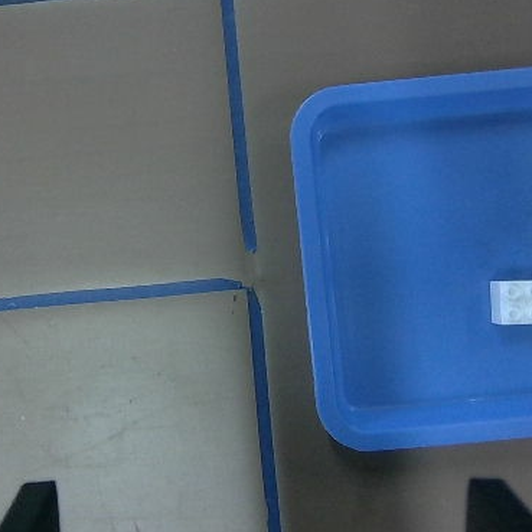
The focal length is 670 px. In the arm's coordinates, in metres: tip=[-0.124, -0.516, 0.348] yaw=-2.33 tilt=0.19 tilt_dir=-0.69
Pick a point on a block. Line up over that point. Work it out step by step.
Block: pixel (516, 299)
Going straight down, the gripper lands at: (241, 356)
Offset right in the image ~ 0.203 m
Offset up in the image ~ 0.041 m
Image right, in the arm's axes = (cos(yaw), sin(yaw)) = (cos(-2.33), sin(-2.33)) = (-0.688, -0.725)
Image up, in the arm's axes = (-sin(yaw), cos(yaw)) = (0.725, -0.688)
Move = offset right * image right + offset up * image up = 0.203 * (-0.688, -0.725) + 0.041 * (0.725, -0.688) = (-0.110, -0.175) m
Target = tip + move = (-0.124, -0.516) + (-0.110, -0.175) = (-0.234, -0.691) m
Length of the move = sqrt((-0.110)**2 + (-0.175)**2) = 0.207 m
Already lined up (within 0.02 m)? 0.207 >= 0.02, so no
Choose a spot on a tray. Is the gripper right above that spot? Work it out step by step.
Tray: pixel (446, 186)
Going straight down, the gripper lands at: (241, 356)
Offset right in the image ~ 0.160 m
Offset up in the image ~ 0.128 m
Image right, in the arm's axes = (cos(yaw), sin(yaw)) = (cos(-2.33), sin(-2.33)) = (-0.688, -0.725)
Image up, in the arm's axes = (-sin(yaw), cos(yaw)) = (0.725, -0.688)
Move = offset right * image right + offset up * image up = 0.160 * (-0.688, -0.725) + 0.128 * (0.725, -0.688) = (-0.017, -0.204) m
Target = tip + move = (-0.124, -0.516) + (-0.017, -0.204) = (-0.141, -0.720) m
Length of the move = sqrt((-0.017)**2 + (-0.204)**2) = 0.205 m
Lined up (within 0.02 m)? 0.205 >= 0.02, so no
